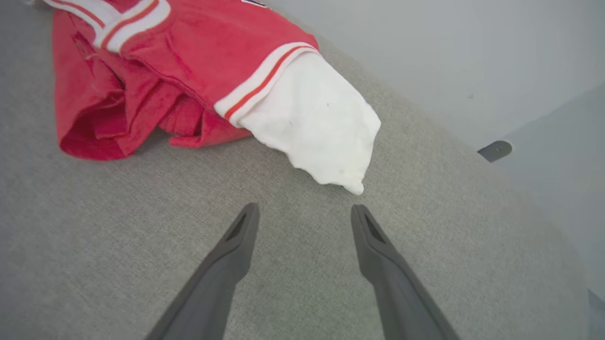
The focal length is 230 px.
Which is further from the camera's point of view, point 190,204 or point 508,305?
point 508,305

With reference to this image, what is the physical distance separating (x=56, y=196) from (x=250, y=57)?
0.539 ft

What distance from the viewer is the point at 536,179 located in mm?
495

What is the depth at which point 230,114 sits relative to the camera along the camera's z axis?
0.14 metres

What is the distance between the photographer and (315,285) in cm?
17.5

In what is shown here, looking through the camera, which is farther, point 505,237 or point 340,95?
point 505,237

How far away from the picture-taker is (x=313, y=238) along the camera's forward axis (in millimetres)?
186

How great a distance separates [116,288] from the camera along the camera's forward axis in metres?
0.15

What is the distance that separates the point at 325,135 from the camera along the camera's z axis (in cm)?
16.4

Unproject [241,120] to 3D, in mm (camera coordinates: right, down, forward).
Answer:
(-38, -30, 145)

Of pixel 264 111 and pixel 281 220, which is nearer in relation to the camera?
pixel 264 111

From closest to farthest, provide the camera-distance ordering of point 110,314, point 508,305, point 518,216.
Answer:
1. point 110,314
2. point 508,305
3. point 518,216

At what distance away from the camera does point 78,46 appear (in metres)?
0.16

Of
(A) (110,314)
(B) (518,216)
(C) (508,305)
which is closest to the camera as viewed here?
(A) (110,314)

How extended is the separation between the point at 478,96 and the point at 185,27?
448mm

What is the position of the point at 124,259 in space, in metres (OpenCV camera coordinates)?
(-0.119, 0.060, 0.153)

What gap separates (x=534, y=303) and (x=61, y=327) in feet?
1.30

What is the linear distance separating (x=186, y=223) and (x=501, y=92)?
0.48 m

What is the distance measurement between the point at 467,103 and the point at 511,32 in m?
0.12

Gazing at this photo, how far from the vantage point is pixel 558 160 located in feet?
1.45

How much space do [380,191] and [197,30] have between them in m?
0.19

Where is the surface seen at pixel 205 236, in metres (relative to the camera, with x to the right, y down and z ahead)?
(-0.069, 0.048, 0.168)

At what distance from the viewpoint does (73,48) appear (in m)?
0.16
